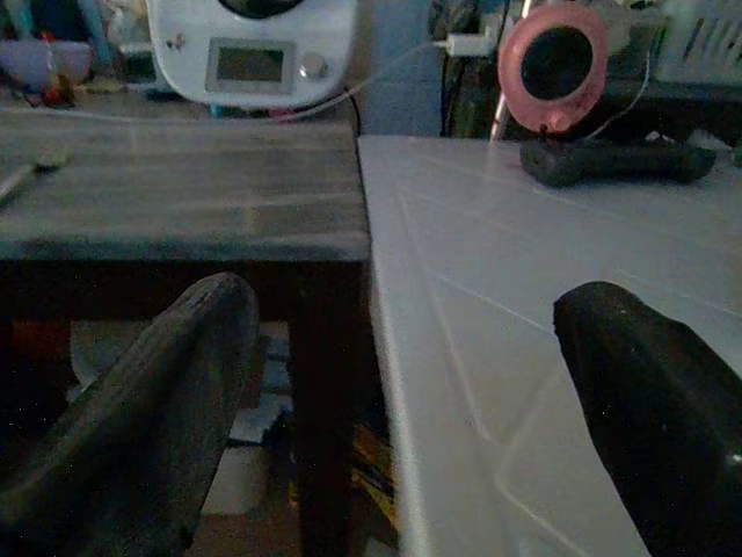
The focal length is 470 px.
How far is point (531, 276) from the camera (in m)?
0.298
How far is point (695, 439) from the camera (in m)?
0.061
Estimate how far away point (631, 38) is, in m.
0.570
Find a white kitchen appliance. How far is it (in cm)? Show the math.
Location: (227, 52)
Opposite edges: (155, 53), (350, 53)
Apparent size = 350 - 155 = 195 px
Physical size ~ 25.3 cm
Distance = focal length * physical size / apparent size = 470 * 25.3 / 195 = 61.0 cm
